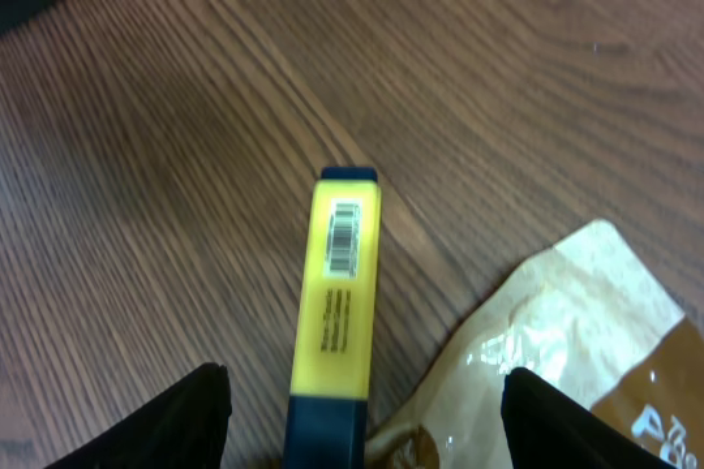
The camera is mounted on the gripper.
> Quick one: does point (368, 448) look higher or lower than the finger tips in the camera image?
lower
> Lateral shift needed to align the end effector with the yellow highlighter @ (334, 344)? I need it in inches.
0.4 in to the left
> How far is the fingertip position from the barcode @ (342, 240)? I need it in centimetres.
6.3 cm
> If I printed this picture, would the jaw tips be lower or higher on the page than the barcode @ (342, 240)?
lower
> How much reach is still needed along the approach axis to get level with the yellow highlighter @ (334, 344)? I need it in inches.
1.4 in
